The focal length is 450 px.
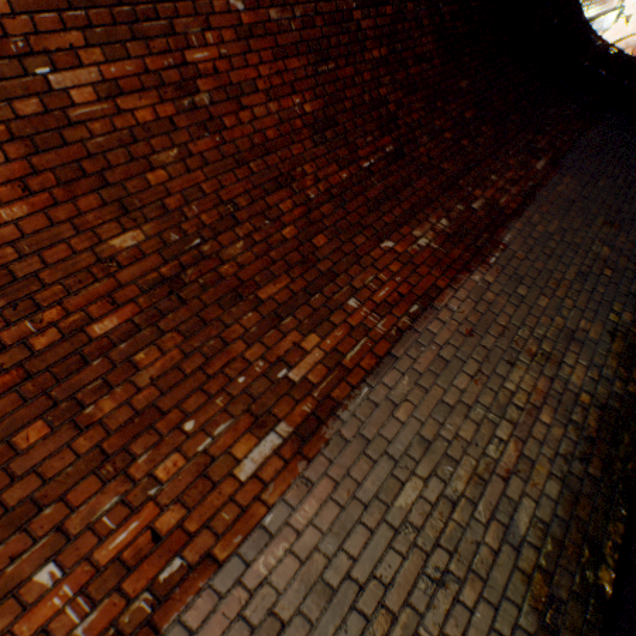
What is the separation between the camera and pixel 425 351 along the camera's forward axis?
305 cm

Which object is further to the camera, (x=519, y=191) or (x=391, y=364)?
(x=519, y=191)

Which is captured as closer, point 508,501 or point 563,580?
point 563,580

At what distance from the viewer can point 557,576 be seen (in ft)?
7.11

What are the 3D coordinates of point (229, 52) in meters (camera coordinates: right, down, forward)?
(-0.65, -2.00, 3.43)

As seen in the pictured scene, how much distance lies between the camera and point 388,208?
4038mm

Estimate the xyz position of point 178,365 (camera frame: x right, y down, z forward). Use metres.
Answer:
(-0.77, 0.27, 2.63)

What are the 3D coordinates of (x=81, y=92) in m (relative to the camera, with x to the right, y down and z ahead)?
(-1.37, -1.32, 2.75)

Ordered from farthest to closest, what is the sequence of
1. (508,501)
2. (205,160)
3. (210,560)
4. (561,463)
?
(205,160) → (561,463) → (508,501) → (210,560)

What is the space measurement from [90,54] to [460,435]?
3146 mm

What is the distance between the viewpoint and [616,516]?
2409 millimetres

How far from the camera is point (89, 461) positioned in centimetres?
224

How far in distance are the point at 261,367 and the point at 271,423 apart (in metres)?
0.37

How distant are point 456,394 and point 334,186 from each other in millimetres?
2064

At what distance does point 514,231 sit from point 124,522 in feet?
12.9

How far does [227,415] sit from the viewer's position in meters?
2.52

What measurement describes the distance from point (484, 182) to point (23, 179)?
413 centimetres

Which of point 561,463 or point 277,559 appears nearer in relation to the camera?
point 277,559

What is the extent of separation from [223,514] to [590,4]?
16.9 meters

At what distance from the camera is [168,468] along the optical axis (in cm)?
229

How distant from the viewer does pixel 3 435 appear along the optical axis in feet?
7.21

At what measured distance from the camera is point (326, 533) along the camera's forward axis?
86.3 inches

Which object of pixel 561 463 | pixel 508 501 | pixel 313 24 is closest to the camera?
pixel 508 501
